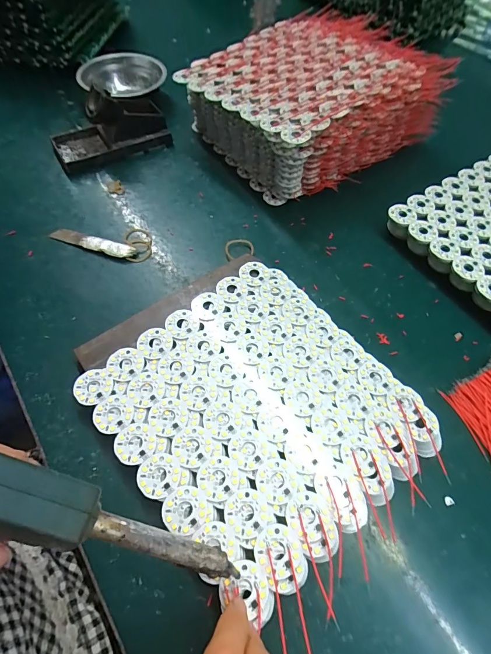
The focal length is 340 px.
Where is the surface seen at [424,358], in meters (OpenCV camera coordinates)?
(0.176, 0.031, 0.339)

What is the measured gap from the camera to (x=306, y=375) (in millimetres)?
303

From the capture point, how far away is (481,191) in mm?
418

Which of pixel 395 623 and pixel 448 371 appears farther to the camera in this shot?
pixel 448 371

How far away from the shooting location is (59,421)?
0.29 m

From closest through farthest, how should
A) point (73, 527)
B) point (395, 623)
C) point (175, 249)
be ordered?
point (73, 527), point (395, 623), point (175, 249)

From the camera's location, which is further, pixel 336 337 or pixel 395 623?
pixel 336 337

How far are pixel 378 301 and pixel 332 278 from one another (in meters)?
0.06

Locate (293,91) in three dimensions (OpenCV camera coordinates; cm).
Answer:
(5.5, -27.4, 40.0)

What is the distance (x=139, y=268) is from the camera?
37.9cm

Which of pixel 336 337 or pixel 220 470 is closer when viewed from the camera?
pixel 220 470

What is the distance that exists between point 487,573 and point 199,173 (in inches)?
19.54

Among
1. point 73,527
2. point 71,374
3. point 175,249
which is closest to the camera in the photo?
point 73,527

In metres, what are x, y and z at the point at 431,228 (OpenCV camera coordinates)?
(0.206, -0.109, 0.383)

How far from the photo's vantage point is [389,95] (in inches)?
15.85

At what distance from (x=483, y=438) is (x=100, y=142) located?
0.56 metres

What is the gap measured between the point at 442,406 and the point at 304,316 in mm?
151

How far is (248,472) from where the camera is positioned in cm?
26.0

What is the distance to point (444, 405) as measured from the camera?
317mm

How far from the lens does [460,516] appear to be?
268 mm

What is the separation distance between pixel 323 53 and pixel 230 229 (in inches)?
10.28

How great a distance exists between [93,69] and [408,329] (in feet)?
1.89

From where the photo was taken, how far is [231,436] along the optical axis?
0.27 meters
